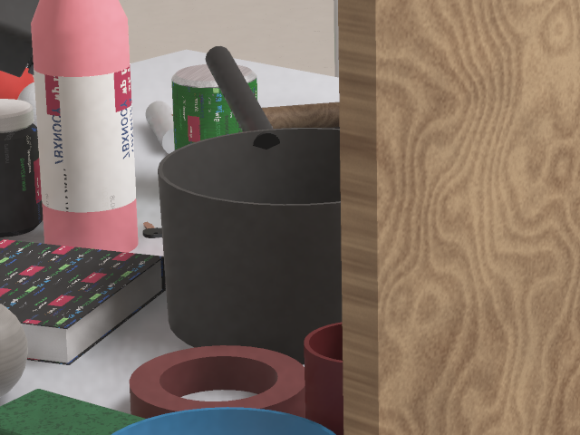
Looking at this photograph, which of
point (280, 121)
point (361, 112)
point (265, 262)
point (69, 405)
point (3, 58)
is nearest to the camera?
point (361, 112)

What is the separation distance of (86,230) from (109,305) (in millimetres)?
163

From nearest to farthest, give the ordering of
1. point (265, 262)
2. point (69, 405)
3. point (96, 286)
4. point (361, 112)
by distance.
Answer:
point (361, 112) < point (69, 405) < point (265, 262) < point (96, 286)

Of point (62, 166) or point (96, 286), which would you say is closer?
point (96, 286)

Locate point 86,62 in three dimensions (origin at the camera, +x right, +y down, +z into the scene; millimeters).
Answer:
(-157, -120, 1490)

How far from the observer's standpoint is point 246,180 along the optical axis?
1.47 m

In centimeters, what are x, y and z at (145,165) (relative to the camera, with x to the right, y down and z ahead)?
(-13.5, -4.9, 179.7)

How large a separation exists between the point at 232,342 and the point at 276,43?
4584 mm

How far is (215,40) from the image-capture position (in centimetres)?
592.2

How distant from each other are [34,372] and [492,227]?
1.727 feet

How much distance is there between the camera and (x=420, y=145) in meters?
0.82

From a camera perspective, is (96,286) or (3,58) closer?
(96,286)

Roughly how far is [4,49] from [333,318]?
56.6 centimetres

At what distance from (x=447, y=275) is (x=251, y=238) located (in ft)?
1.49

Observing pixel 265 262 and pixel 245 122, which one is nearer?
pixel 265 262

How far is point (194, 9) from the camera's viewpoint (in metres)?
6.38

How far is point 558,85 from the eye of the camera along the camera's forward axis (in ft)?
2.91

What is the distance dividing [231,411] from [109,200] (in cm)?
41.9

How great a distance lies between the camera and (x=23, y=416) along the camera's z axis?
1.17 m

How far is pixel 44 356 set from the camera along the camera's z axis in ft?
4.37

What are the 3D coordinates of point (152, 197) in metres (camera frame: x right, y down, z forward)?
(-0.121, -0.018, 1.699)

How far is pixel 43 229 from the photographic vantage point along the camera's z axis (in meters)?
1.56

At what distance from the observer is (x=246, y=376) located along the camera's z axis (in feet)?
4.17
